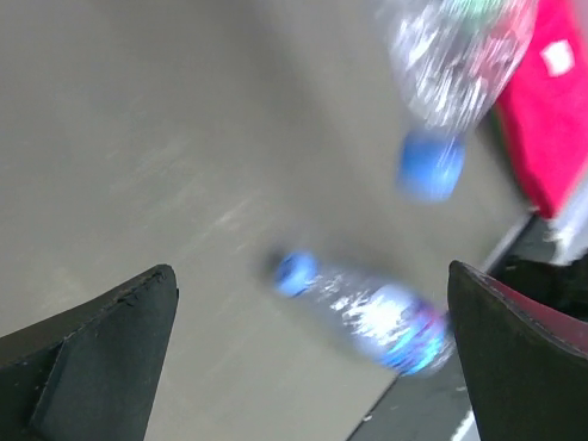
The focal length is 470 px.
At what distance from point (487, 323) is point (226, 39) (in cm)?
28.7

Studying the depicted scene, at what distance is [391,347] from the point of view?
1.186 feet

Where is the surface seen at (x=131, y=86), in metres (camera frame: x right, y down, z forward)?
(-0.105, -0.087, 0.303)

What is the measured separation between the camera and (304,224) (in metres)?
0.381

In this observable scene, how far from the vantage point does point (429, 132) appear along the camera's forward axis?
22.4cm

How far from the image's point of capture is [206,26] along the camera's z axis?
326 mm

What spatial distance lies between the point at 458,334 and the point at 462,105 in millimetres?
115

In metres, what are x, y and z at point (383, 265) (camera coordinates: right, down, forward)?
(0.083, 0.041, 0.430)

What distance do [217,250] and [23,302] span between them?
4.95 inches

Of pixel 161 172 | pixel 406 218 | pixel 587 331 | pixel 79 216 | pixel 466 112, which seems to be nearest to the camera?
pixel 587 331

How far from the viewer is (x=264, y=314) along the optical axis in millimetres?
368

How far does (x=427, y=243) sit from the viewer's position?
0.459 m

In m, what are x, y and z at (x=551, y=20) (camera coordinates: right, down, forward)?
(0.277, -0.215, 0.487)

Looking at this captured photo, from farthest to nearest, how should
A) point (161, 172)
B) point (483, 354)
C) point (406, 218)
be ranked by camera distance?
point (406, 218)
point (161, 172)
point (483, 354)

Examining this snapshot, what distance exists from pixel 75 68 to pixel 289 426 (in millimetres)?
312

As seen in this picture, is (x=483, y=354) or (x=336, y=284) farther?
(x=336, y=284)

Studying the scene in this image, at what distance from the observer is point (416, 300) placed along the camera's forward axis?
0.375m

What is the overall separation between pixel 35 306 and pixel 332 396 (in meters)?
0.250

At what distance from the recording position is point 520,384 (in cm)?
9.4

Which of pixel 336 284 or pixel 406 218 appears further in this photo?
pixel 406 218

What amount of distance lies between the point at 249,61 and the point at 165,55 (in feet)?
0.207

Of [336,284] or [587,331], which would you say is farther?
[336,284]

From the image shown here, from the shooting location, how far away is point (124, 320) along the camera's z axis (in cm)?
11.2
